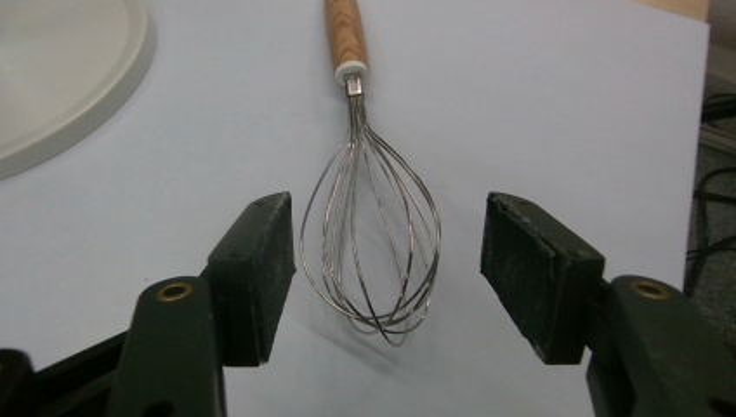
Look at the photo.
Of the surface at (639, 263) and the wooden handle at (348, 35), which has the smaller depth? the surface at (639, 263)
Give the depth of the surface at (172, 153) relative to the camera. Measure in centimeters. 21.0 cm
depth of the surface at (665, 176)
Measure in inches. 8.1 in
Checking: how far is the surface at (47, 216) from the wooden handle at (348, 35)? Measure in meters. 0.189 m
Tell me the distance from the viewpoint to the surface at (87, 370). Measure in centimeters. 6.3 cm
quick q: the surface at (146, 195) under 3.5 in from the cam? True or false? false
